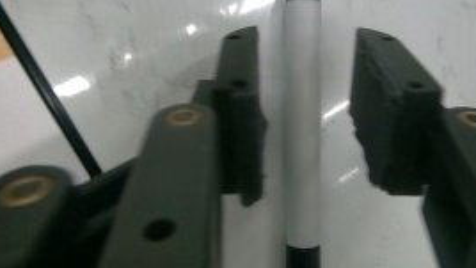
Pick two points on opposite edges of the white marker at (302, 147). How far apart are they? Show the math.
Actual size: about 1.1 cm
Edge pixels: (283, 147), (318, 147)
Size in pixels = 318 - 283 = 35 px
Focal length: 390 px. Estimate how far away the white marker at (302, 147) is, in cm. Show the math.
Depth = focal length * actual size / size in pixels = 390 * 1.1 / 35 = 12.3 cm
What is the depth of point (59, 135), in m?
0.23
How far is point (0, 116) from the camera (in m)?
0.23
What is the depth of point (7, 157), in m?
0.22
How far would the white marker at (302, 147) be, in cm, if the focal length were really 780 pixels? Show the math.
Depth = focal length * actual size / size in pixels = 780 * 1.1 / 35 = 24.5 cm
